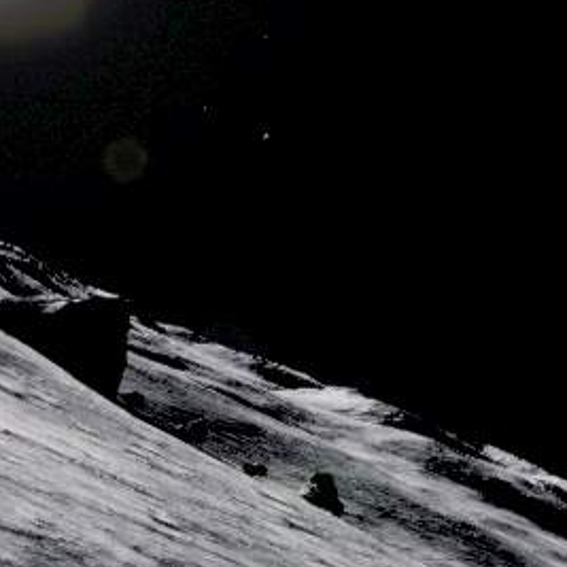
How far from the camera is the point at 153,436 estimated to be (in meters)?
27.8

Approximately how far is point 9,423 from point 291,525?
1028 centimetres

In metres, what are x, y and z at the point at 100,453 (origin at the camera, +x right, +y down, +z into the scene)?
(-5.65, 5.16, 20.25)

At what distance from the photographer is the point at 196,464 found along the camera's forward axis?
26.2 meters

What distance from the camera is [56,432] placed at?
20.1m

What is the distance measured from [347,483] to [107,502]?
7053cm

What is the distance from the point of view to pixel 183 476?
22745 mm

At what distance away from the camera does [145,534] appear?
585 inches

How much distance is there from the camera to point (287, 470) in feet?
254

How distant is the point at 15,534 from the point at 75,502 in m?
3.36

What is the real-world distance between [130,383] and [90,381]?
36.4m

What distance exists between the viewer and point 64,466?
16876 mm

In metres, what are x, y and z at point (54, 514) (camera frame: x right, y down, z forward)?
(-4.58, 4.57, 13.06)

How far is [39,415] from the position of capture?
21.1m

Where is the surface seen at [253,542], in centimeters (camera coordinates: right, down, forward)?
(-99, 699, 1895)

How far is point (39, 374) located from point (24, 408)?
8.63 m

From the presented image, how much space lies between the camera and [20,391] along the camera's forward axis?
23.2 m
